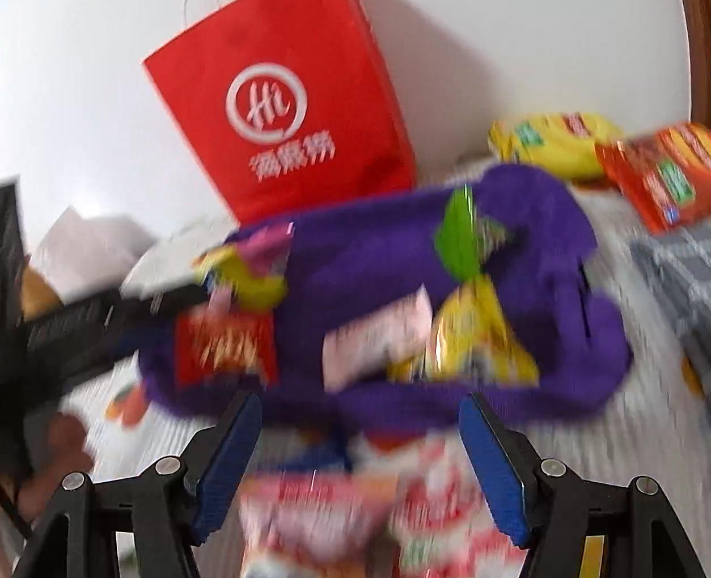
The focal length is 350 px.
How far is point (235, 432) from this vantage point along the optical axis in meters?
0.087

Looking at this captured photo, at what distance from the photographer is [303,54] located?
26.7 cm

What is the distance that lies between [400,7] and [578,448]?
0.451 metres

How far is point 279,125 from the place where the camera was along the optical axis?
322 mm

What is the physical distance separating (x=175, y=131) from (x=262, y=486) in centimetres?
51.4

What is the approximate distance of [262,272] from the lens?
0.295m

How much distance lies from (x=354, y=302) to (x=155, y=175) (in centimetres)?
46.4

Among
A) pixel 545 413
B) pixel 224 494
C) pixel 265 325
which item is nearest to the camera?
pixel 224 494

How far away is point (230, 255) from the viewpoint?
0.275 metres

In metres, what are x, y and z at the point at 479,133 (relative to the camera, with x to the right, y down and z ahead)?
(0.162, -0.206, 0.407)

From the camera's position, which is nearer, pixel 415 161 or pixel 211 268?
pixel 211 268

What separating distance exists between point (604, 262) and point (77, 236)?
0.751m

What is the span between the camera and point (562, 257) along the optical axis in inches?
7.56

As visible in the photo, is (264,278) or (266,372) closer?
(266,372)

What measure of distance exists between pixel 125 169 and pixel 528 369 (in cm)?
65.3

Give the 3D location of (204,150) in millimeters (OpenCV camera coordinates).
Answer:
(-171, -159, 350)

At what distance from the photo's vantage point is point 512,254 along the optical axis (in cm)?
25.2

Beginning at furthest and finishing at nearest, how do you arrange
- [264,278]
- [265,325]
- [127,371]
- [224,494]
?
[127,371] → [264,278] → [265,325] → [224,494]

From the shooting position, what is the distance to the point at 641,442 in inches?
4.84

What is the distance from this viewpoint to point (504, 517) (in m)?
0.064

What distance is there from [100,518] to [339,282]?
25.8cm

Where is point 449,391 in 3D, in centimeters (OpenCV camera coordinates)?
(4.5, 4.8, 15.6)
